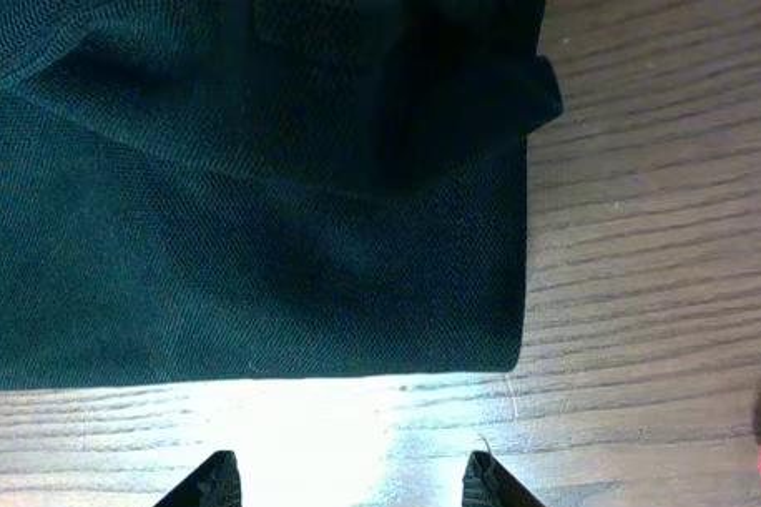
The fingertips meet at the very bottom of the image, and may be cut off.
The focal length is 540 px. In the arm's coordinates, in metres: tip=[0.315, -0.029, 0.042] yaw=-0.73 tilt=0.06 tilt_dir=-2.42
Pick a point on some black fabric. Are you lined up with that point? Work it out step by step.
Black fabric: pixel (168, 190)
Going straight down, the gripper lands at: (355, 371)
Error right in the picture ≈ -0.042 m
Error up in the picture ≈ 0.040 m
Picture right, in the arm's axes = (cos(yaw), sin(yaw)) = (cos(-0.73), sin(-0.73)) = (0.745, -0.667)
Picture up, in the arm's axes = (-sin(yaw), cos(yaw)) = (0.667, 0.745)
Move = error right × picture right + error up × picture up = -0.042 × (0.745, -0.667) + 0.040 × (0.667, 0.745) = (-0.005, 0.058) m
Goal = tip + move = (0.315, -0.029) + (-0.005, 0.058) = (0.310, 0.029) m
Length of the move = √((-0.005)² + 0.058²) = 0.058 m
Lined up (within 0.02 m)? 0.058 ≥ 0.02, so no
